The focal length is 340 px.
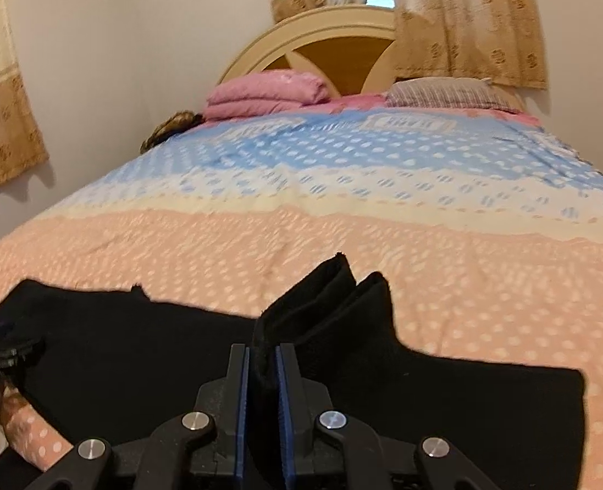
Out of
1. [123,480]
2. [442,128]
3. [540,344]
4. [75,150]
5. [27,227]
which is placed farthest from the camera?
[75,150]

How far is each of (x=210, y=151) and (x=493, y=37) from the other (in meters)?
1.560

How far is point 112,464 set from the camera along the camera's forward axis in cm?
6.2

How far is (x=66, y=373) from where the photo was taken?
0.779 feet

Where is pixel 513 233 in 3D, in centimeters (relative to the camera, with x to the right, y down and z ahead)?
(27.6, -1.9, 37.7)

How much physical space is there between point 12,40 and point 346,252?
2.055m

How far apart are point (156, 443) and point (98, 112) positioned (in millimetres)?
2289

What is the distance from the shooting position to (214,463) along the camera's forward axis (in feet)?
0.228

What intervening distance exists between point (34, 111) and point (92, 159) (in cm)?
52.0

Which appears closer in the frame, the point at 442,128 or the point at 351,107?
the point at 442,128

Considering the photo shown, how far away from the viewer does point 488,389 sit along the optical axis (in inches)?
6.77

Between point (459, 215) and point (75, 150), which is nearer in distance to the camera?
point (459, 215)

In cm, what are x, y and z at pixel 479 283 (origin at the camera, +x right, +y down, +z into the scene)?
(17.4, 3.5, 29.6)

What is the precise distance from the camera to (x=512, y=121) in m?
1.026

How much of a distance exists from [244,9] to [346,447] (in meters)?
2.224

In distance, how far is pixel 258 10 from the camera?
1.670 metres

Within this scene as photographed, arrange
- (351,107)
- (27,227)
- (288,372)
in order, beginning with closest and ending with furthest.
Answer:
(288,372) < (27,227) < (351,107)

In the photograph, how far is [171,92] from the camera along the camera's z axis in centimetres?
209.9

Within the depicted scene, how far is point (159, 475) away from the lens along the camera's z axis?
5.9 centimetres

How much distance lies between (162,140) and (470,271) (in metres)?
1.944

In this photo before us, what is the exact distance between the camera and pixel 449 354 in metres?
0.220

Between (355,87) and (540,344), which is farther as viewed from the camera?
(355,87)

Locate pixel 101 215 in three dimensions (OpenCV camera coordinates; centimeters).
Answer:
(-44.0, -7.2, 65.6)
